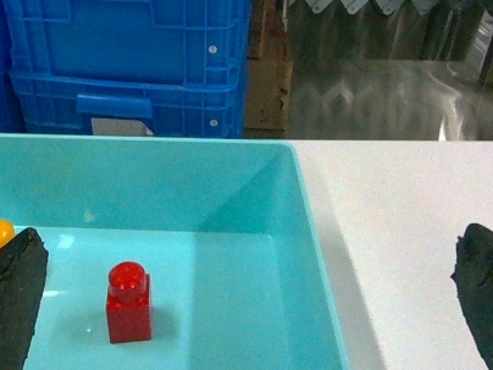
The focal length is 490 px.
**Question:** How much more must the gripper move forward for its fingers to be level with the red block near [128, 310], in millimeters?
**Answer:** 154 millimeters

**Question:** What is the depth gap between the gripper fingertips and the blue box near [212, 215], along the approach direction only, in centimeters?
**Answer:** 27.2 centimeters

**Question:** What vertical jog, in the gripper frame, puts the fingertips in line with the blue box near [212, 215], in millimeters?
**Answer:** 235 millimeters down

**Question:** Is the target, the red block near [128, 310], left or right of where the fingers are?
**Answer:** left

